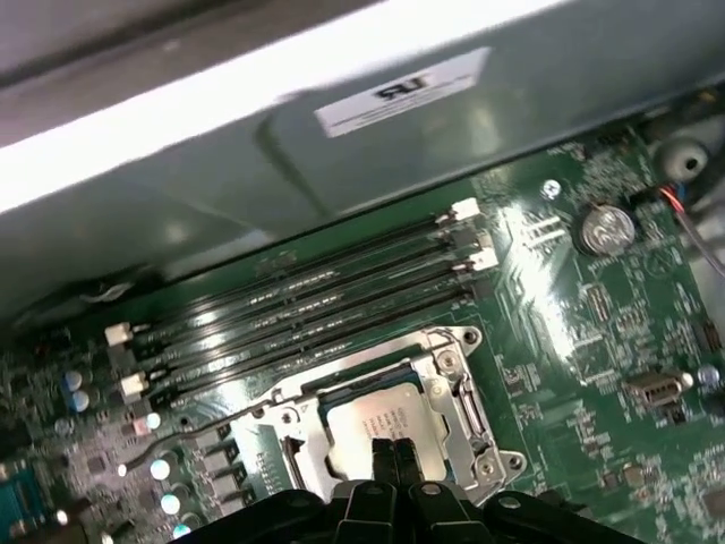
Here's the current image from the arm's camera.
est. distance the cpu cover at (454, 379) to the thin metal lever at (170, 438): 0.122 m
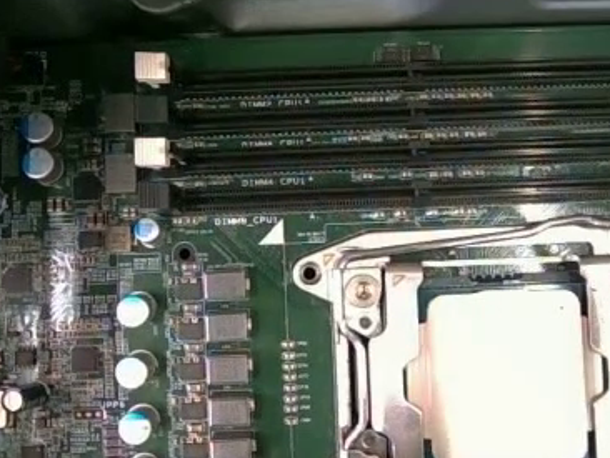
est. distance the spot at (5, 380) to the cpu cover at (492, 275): 0.127 m
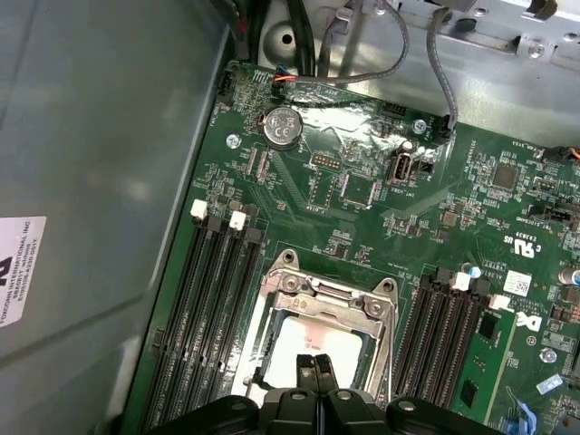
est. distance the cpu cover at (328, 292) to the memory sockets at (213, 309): 0.062 m
